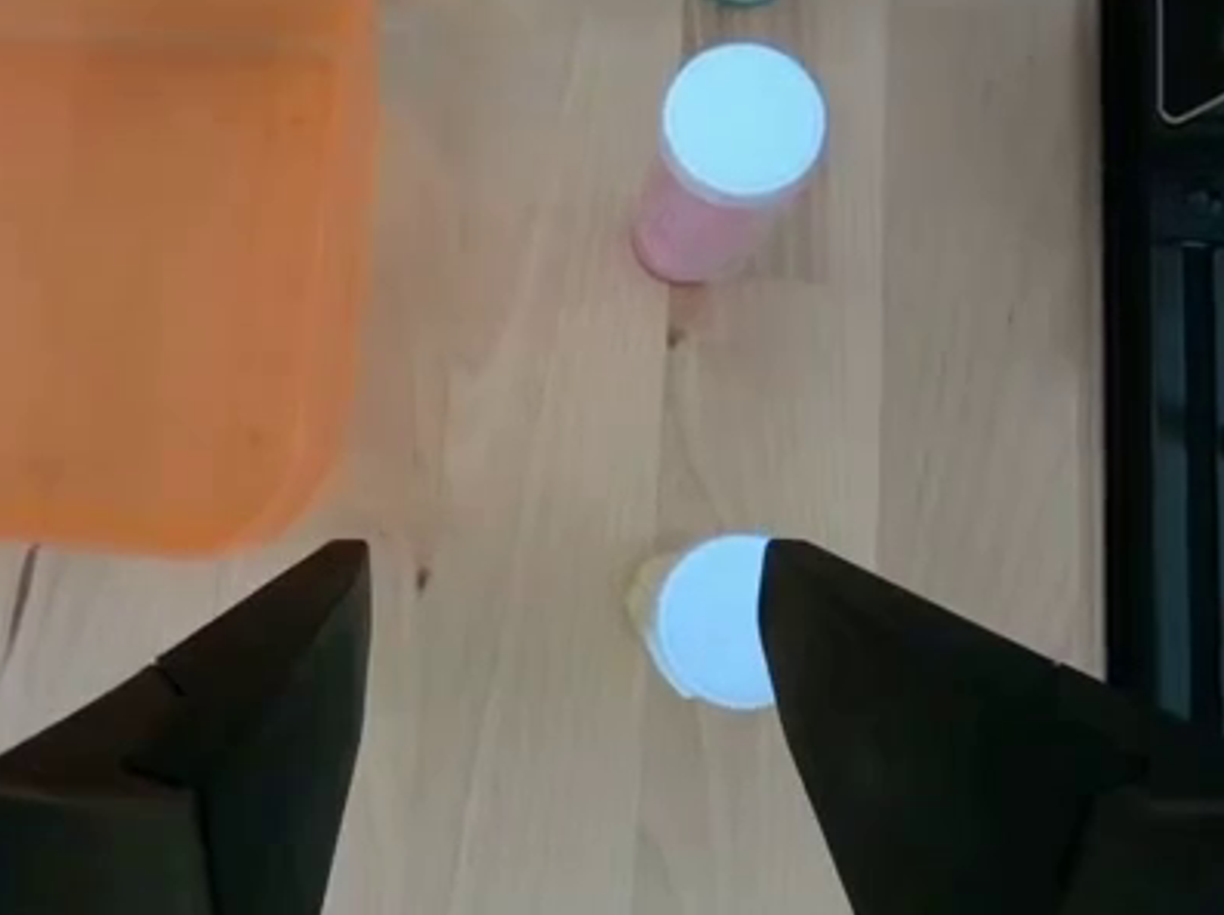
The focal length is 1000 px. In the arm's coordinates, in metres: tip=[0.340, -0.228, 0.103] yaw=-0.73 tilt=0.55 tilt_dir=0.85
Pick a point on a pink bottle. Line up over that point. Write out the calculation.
Pink bottle: pixel (738, 152)
Going straight down, the gripper lands at: (518, 615)
Offset right in the image: about 0.034 m
Offset up in the image: about 0.073 m
Image right, in the arm's axes = (cos(yaw), sin(yaw)) = (cos(-0.73), sin(-0.73)) = (0.745, -0.667)
Image up, in the arm's axes = (-sin(yaw), cos(yaw)) = (0.667, 0.745)
Move = offset right * image right + offset up * image up = 0.034 * (0.745, -0.667) + 0.073 * (0.667, 0.745) = (0.074, 0.032) m
Goal = tip + move = (0.340, -0.228) + (0.074, 0.032) = (0.414, -0.196) m
Length of the move = sqrt(0.074^2 + 0.032^2) = 0.081 m
Lined up already (within 0.02 m)? 0.081 >= 0.02, so no
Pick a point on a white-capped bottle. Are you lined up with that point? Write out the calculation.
White-capped bottle: pixel (713, 617)
Going straight down, the gripper lands at: (518, 615)
Offset right in the image: about 0.027 m
Offset up in the image: about -0.001 m
Image right, in the arm's axes = (cos(yaw), sin(yaw)) = (cos(-0.73), sin(-0.73)) = (0.745, -0.667)
Image up, in the arm's axes = (-sin(yaw), cos(yaw)) = (0.667, 0.745)
Move = offset right * image right + offset up * image up = 0.027 * (0.745, -0.667) + (-0.001) * (0.667, 0.745) = (0.019, -0.019) m
Goal = tip + move = (0.340, -0.228) + (0.019, -0.019) = (0.359, -0.247) m
Length of the move = sqrt(0.019^2 + (-0.019)^2) = 0.027 m
Lined up (within 0.02 m)? 0.027 >= 0.02, so no
